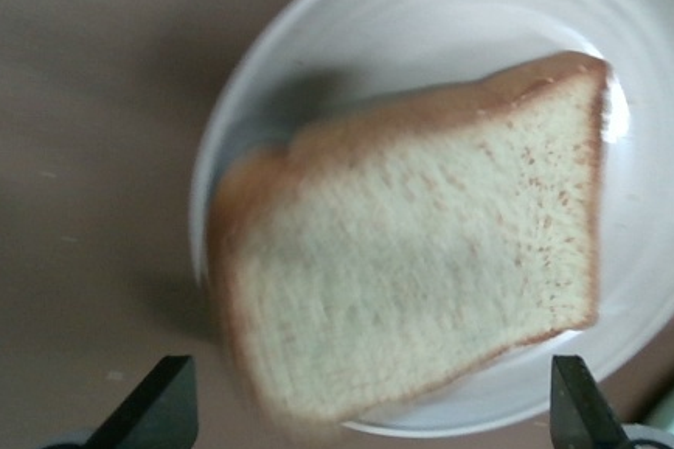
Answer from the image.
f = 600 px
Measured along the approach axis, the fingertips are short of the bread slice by 2.9 centimetres.
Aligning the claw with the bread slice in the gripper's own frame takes 0.4 centimetres right and 2.5 centimetres up.
